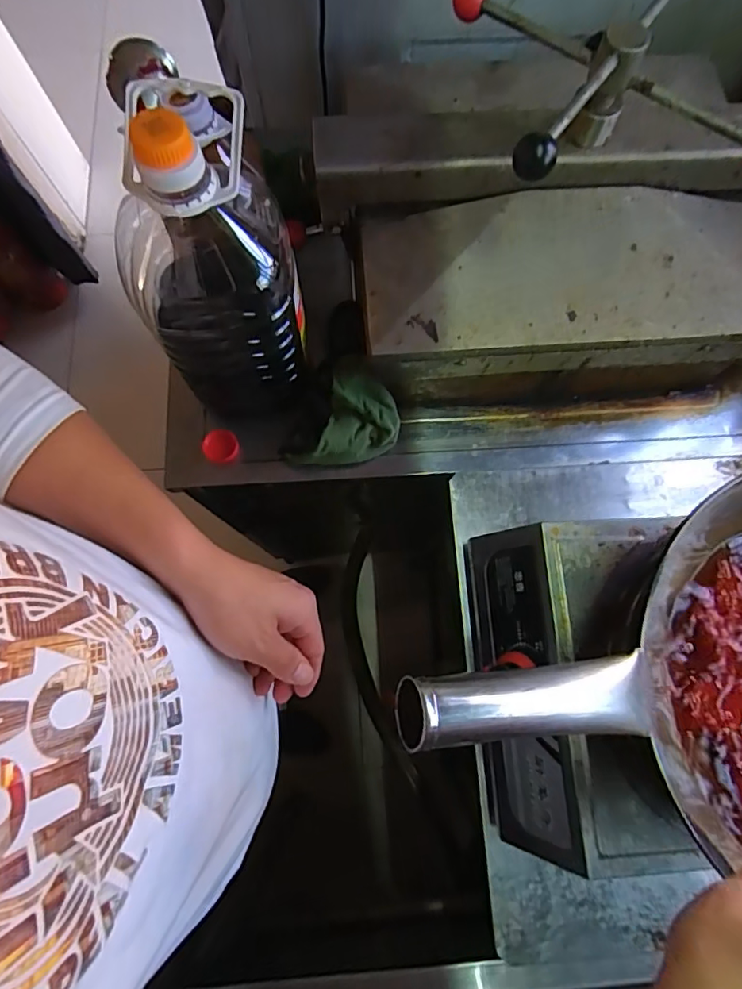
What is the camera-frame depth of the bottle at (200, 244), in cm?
50.2
